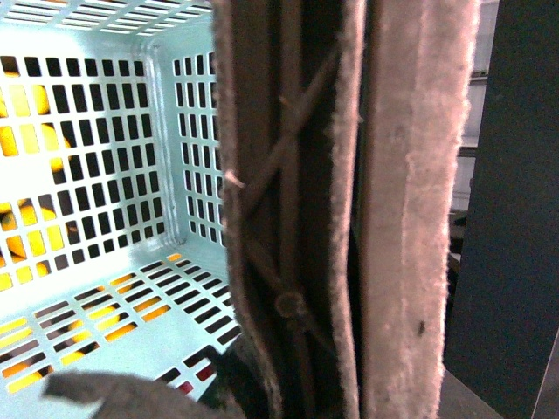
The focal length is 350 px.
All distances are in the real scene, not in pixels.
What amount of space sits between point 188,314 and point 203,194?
11.5cm

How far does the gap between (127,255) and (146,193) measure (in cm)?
6.3

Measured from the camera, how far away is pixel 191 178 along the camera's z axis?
33.6 cm

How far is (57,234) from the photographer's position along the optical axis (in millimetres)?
288

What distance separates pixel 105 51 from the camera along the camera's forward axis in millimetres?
281

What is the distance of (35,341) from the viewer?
25.4cm

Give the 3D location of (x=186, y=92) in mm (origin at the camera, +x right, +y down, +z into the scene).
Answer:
(-81, -108, 306)

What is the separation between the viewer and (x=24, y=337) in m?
0.26

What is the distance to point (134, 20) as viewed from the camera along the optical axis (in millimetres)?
241

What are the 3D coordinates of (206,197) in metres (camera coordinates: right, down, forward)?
(-0.069, -0.016, 0.334)

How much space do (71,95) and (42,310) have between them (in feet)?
0.57

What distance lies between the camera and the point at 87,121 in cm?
28.5

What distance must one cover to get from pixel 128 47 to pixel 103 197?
0.13 meters

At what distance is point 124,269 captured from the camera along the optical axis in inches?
13.10

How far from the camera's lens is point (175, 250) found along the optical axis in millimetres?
360

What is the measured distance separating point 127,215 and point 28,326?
0.381ft

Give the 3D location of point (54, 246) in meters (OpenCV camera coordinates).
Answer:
(-0.188, 0.027, 0.290)

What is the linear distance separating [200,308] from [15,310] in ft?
0.48
